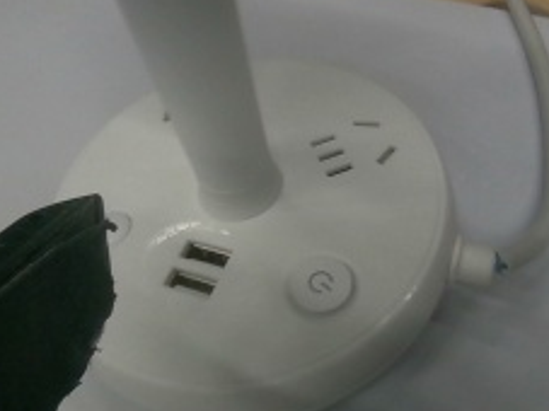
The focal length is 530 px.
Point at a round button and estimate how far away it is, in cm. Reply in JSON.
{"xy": [322, 276], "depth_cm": 13.0}
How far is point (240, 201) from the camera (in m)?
0.141
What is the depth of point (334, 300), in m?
0.126
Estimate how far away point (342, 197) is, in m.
0.145
